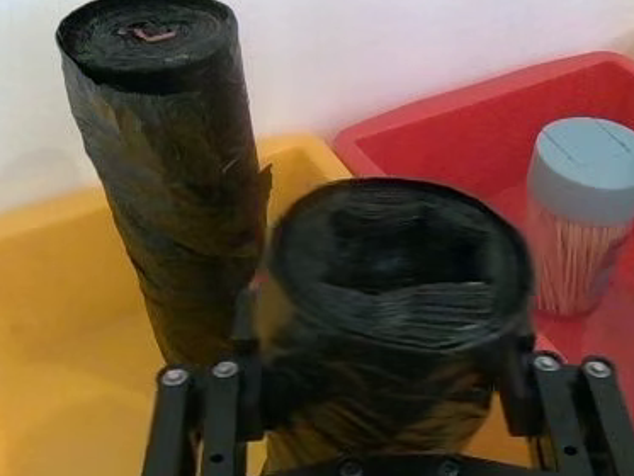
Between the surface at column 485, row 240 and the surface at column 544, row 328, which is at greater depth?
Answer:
the surface at column 544, row 328
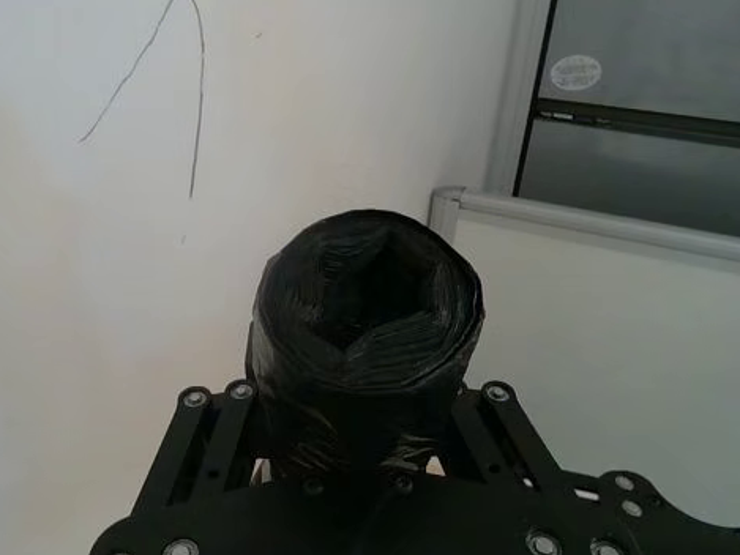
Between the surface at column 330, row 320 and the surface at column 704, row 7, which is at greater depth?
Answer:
the surface at column 704, row 7
